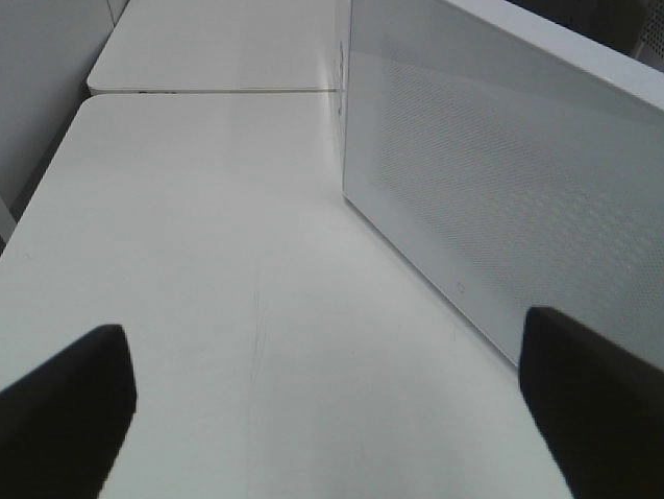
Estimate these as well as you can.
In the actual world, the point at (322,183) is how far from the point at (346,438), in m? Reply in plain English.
Just about 0.286 m.
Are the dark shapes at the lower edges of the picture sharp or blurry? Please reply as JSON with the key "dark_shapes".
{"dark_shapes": "blurry"}
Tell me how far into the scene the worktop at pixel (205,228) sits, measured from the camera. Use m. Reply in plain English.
Its depth is about 0.529 m.
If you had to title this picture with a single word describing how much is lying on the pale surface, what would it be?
Empty
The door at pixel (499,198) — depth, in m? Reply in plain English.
0.350 m, roughly.
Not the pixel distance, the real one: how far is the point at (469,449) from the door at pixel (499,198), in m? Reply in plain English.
That's roughly 0.180 m.
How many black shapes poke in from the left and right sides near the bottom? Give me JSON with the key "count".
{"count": 2}
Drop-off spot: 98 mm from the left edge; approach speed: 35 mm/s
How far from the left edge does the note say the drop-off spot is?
98 mm
